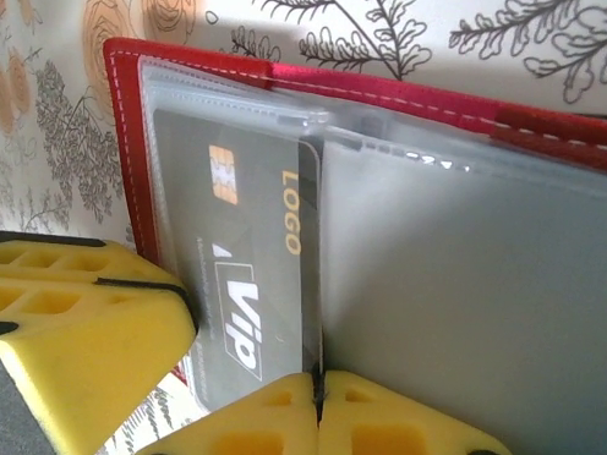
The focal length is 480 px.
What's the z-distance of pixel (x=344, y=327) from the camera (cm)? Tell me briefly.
About 8.7 cm from the camera.
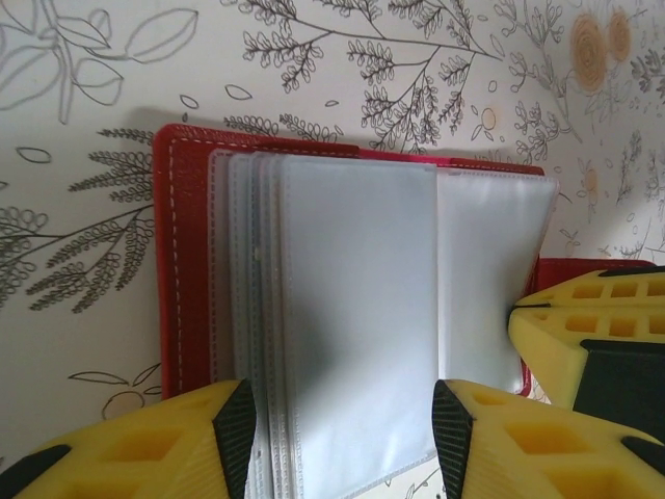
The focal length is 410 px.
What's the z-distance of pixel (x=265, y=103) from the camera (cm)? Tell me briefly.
About 10.9 cm from the camera.
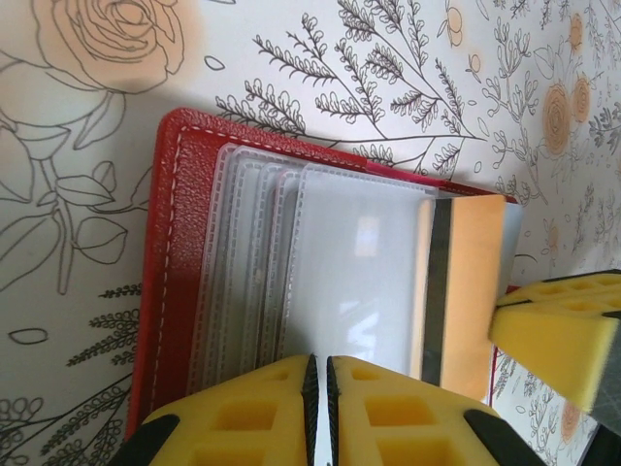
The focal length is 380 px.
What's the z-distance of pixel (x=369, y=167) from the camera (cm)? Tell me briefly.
About 10.8 cm from the camera.
